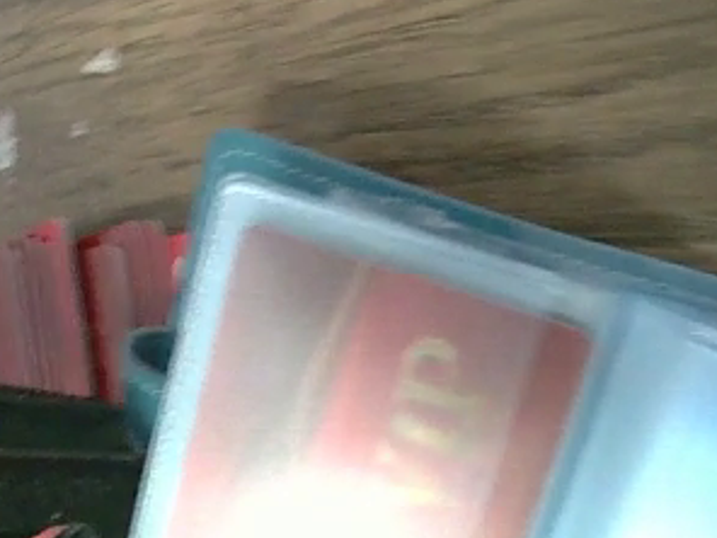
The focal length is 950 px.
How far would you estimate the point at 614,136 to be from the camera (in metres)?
0.144

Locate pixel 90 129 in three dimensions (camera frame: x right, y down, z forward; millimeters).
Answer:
(-61, -32, 211)

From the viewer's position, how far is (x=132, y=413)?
173 mm

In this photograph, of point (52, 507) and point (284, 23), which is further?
point (284, 23)

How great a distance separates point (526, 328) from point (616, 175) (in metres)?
0.029

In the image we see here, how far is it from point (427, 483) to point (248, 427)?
29mm

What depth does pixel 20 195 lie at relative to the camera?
226mm

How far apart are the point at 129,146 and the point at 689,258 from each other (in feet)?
0.390

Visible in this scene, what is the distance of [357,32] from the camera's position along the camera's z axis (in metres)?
0.169

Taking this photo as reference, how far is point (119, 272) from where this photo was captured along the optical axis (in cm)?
19.0

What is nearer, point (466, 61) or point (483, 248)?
point (483, 248)

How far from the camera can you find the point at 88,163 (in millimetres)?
211

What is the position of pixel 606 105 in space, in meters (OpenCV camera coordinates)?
(0.037, -0.024, 0.145)

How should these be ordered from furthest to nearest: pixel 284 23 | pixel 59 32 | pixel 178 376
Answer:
1. pixel 59 32
2. pixel 284 23
3. pixel 178 376

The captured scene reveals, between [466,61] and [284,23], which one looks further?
[284,23]

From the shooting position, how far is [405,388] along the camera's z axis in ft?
0.451

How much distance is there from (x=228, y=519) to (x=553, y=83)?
8.5cm

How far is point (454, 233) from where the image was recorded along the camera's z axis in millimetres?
137

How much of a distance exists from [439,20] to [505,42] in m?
0.013

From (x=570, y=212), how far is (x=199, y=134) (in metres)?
0.080

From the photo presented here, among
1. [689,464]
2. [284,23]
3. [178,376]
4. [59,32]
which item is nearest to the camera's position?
[689,464]

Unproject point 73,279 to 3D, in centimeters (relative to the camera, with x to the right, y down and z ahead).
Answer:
(-6.1, 0.2, 19.8)

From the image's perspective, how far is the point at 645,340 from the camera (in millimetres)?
128
